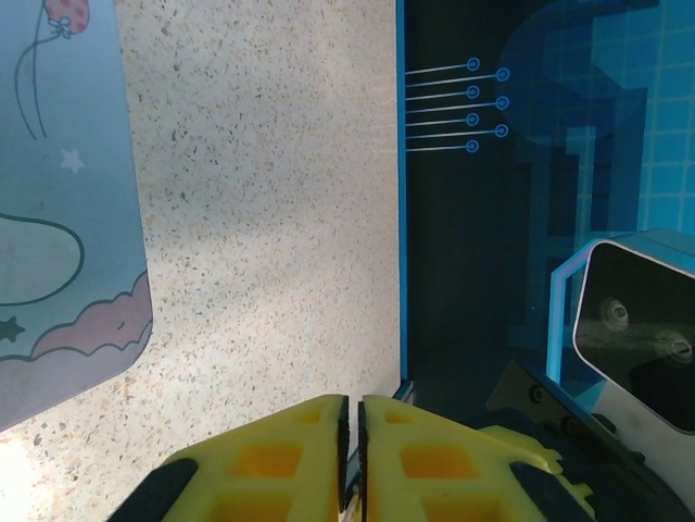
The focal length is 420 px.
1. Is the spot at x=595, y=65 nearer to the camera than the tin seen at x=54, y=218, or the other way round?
tin seen at x=54, y=218
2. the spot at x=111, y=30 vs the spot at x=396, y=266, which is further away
spot at x=396, y=266
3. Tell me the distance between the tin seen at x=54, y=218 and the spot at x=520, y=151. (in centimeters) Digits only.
58.4
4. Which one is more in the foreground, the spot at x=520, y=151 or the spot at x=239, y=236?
spot at x=239, y=236
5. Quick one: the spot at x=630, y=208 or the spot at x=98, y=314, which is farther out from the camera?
spot at x=630, y=208
